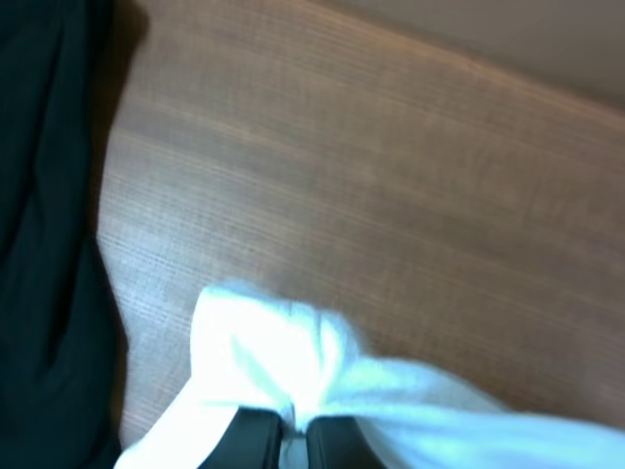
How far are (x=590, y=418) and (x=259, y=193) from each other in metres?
0.176

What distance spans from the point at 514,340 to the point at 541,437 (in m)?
0.039

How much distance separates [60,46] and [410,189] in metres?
0.192

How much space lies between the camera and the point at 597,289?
195 millimetres

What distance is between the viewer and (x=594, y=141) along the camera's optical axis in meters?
0.218

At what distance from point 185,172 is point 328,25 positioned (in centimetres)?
11.7

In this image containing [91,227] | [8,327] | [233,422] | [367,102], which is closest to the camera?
[233,422]

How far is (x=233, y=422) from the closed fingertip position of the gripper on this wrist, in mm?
30

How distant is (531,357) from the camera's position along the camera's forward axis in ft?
0.612

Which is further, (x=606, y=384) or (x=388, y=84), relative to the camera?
(x=388, y=84)

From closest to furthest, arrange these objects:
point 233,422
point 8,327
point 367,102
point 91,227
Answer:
point 233,422, point 8,327, point 91,227, point 367,102

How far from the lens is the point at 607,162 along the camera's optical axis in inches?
8.44

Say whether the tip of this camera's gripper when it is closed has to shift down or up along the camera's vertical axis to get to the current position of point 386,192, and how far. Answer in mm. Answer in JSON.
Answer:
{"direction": "up", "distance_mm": 55}

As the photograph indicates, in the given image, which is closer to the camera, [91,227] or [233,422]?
[233,422]

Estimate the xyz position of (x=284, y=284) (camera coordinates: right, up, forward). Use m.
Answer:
(-0.013, -0.023, 0.195)

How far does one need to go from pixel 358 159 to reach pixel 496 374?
11.7cm

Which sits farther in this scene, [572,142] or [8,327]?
[572,142]

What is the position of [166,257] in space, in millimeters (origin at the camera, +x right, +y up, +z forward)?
(-70, -11, 199)

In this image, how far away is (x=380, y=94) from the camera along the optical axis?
0.742ft

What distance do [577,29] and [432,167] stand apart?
86 millimetres

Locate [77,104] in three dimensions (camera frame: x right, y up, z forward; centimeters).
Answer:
(-11.8, 6.5, 20.7)

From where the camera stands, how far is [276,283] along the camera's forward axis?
0.196 meters

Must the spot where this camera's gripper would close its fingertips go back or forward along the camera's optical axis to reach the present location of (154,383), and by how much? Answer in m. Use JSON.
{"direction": "forward", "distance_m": 0.087}

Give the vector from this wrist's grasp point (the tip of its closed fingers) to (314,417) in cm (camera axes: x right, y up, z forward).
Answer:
(0.4, 0.4, -2.6)

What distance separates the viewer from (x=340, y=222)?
0.205 meters

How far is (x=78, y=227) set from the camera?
0.197 meters

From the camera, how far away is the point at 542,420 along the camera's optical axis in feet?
0.578
